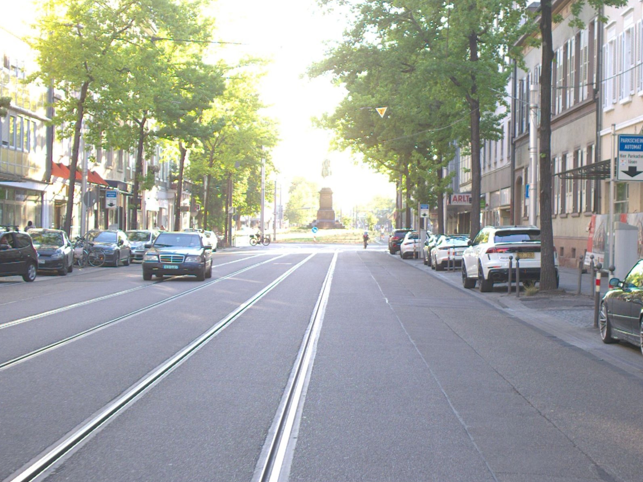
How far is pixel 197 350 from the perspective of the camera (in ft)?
54.0

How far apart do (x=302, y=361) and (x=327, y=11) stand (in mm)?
35616

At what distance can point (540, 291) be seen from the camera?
32279mm

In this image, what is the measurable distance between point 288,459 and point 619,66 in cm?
4009

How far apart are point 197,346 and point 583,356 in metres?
4.81

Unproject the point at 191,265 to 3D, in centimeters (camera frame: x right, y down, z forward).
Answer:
(-365, 68, 3882)

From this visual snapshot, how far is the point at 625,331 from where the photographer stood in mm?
19392

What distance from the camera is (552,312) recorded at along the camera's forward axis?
86.5 feet

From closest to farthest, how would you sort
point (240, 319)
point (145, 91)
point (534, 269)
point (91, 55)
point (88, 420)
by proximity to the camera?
1. point (88, 420)
2. point (240, 319)
3. point (534, 269)
4. point (91, 55)
5. point (145, 91)

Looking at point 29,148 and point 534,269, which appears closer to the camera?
point 534,269

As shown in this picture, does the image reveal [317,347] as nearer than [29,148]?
Yes

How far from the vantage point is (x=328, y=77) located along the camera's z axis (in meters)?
50.2

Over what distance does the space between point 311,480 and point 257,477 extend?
0.32m

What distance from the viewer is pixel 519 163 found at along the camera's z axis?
75.5 meters

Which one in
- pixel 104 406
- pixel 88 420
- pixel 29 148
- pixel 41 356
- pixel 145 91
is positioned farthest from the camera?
pixel 29 148

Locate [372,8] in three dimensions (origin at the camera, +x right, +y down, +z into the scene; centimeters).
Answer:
(184, -831, 4964)

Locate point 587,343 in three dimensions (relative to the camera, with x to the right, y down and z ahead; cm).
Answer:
(375, 144, 1943)

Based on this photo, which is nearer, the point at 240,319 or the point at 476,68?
the point at 240,319

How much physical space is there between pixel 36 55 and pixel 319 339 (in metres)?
44.4

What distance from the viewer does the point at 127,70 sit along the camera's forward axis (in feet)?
172

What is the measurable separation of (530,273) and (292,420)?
70.0ft

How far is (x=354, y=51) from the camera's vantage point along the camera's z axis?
50.3m

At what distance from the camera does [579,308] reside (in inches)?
1073
